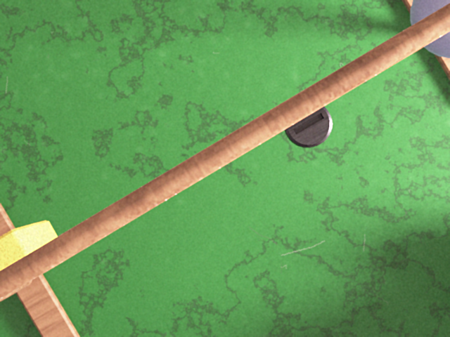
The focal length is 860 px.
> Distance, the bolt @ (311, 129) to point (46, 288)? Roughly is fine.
39 cm
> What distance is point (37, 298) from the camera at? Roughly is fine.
84 cm
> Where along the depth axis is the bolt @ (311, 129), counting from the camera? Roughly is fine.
55 cm
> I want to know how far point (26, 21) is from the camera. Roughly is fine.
85 cm
